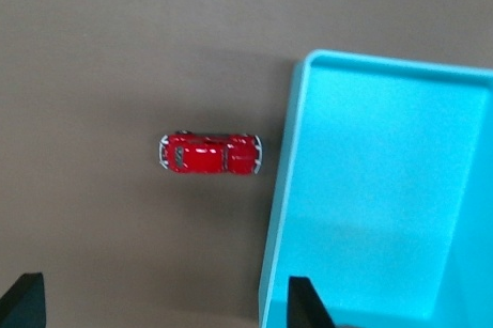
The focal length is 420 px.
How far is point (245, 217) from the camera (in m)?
0.502
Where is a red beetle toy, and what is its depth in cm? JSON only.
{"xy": [208, 152], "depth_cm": 45.3}
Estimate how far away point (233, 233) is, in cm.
50.6
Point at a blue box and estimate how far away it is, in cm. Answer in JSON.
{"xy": [387, 200], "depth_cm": 48.8}
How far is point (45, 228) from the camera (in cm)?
51.4
